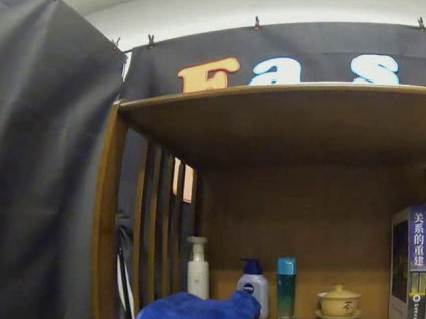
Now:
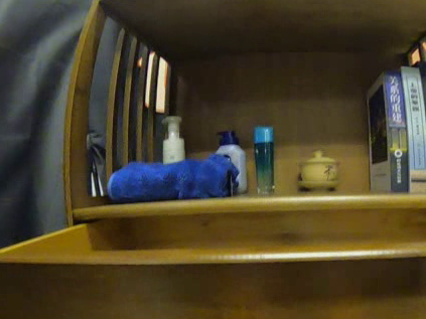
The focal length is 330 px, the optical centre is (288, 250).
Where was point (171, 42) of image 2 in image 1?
[197, 152]
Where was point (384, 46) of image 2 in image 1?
[413, 161]
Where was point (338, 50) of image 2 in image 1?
[366, 165]
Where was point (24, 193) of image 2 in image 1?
[51, 270]
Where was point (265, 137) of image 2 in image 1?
[288, 269]
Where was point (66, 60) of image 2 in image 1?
[97, 135]
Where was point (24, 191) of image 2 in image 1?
[51, 268]
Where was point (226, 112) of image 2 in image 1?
[251, 228]
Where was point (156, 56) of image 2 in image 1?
[182, 164]
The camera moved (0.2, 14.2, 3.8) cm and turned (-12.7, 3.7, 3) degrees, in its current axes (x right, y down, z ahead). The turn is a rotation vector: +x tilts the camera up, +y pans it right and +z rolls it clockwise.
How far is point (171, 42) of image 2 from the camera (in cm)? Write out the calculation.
In image 1: (197, 152)
Lens distortion: too large to triangulate
Depth ~ 51.9 cm
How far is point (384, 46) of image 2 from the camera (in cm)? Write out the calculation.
In image 1: (413, 161)
Lens distortion: too large to triangulate
Depth ~ 57.2 cm
